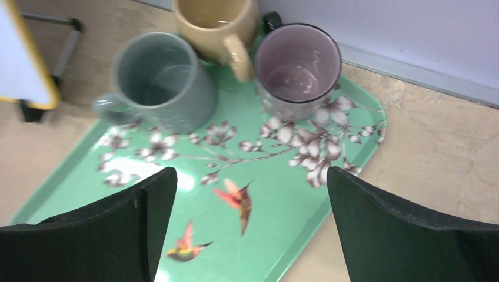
Query: Is the mug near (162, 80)'s pixel x-coordinate greater than half the image width? Format: JSON
Result: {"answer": "no"}
Query: Which sideways direction, left or right, would bring the gripper nearer to the mug as the camera sees it? Format: JSON
Result: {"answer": "left"}
